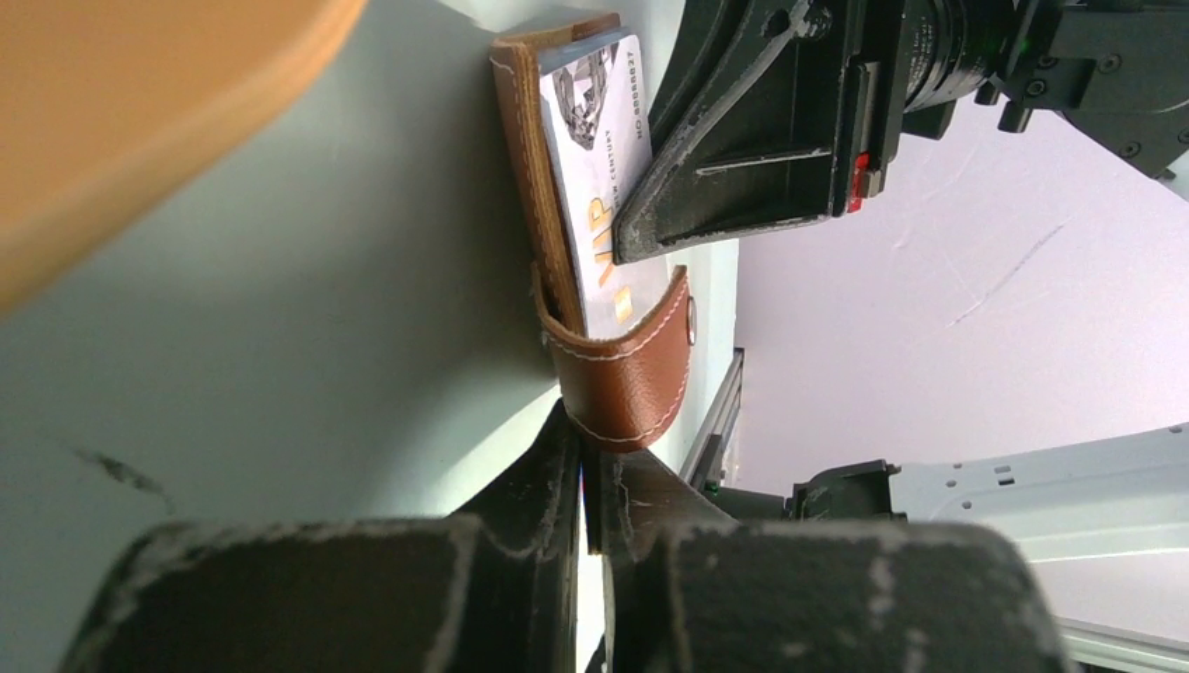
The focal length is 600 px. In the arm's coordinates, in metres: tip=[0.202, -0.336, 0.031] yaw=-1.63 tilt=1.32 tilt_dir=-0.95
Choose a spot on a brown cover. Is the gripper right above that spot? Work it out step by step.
Brown cover: pixel (621, 375)
Going straight down, the gripper lands at: (498, 400)
Error right in the image ≈ -0.035 m (measured parallel to the ground, though from here the point appears right of the landing spot)
Error up in the image ≈ 0.021 m
Image right, in the arm's axes = (cos(yaw), sin(yaw)) = (cos(-1.63), sin(-1.63)) = (-0.059, -0.998)
Image up, in the arm's axes = (-sin(yaw), cos(yaw)) = (0.998, -0.059)
Move = error right × image right + error up × image up = -0.035 × (-0.059, -0.998) + 0.021 × (0.998, -0.059) = (0.023, 0.034) m
New position = tip + move = (0.202, -0.336) + (0.023, 0.034) = (0.225, -0.302) m
Length of the move = √(0.023² + 0.034²) = 0.041 m
Lined up (within 0.02 m)? 0.041 ≥ 0.02, so no
